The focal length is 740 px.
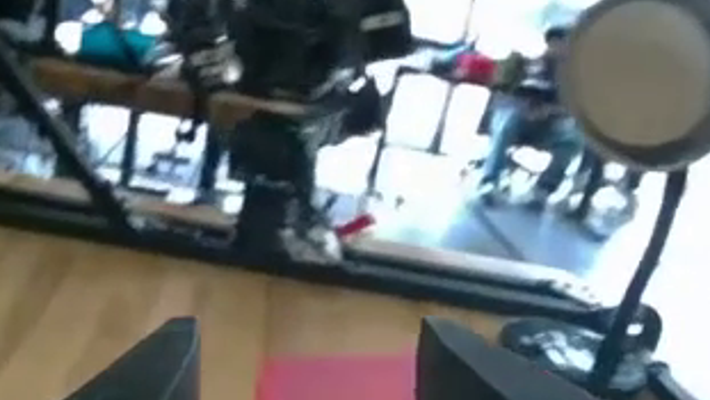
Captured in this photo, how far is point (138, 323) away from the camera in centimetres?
59.3

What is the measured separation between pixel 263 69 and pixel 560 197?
14.788ft

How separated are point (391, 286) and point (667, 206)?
0.276 metres

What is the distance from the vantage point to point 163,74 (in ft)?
5.892

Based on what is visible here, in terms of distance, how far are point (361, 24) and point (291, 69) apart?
6.6cm

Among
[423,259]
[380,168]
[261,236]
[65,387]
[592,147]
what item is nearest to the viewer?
[65,387]

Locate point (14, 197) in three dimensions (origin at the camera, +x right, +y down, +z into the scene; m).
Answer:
(-0.362, -0.003, 0.752)

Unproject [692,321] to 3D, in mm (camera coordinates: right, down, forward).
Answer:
(1538, 562, 3636)

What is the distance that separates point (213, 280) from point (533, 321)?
0.993 ft

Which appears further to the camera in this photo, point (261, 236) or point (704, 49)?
point (261, 236)

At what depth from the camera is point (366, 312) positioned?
28.62 inches

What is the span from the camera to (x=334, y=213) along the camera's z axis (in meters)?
0.815

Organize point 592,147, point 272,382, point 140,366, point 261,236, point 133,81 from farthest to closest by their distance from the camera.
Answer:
point 133,81, point 261,236, point 592,147, point 272,382, point 140,366

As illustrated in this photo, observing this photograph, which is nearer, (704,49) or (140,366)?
(140,366)

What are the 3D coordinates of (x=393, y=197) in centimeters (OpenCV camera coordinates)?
(20.2, -1.1, 427.6)

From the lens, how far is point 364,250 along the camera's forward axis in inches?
33.20

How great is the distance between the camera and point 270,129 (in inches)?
28.08

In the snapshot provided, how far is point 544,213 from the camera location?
466.3cm

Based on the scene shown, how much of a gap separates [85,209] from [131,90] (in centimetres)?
104.0

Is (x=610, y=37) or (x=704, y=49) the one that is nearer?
(x=704, y=49)

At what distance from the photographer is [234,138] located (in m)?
0.727

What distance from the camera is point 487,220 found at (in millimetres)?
4212

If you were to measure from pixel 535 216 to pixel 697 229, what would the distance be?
834 millimetres
